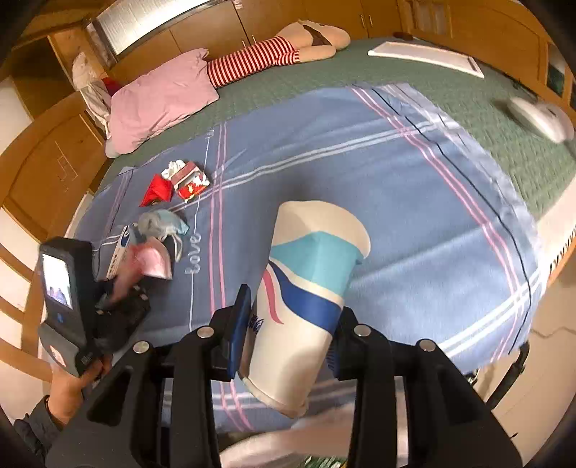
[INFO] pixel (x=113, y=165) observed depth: 73.2 centimeters
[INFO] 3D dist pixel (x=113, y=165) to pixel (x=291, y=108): 82.4 centimeters
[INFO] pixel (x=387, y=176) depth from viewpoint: 26.7 centimeters
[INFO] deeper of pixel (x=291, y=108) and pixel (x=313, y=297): Pixel (x=291, y=108)
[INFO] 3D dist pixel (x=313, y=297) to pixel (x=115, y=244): 47.7 centimeters
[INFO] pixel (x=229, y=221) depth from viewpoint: 30.2 centimeters
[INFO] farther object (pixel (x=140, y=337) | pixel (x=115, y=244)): Pixel (x=115, y=244)
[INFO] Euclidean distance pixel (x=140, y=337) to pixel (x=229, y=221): 21.3 centimeters
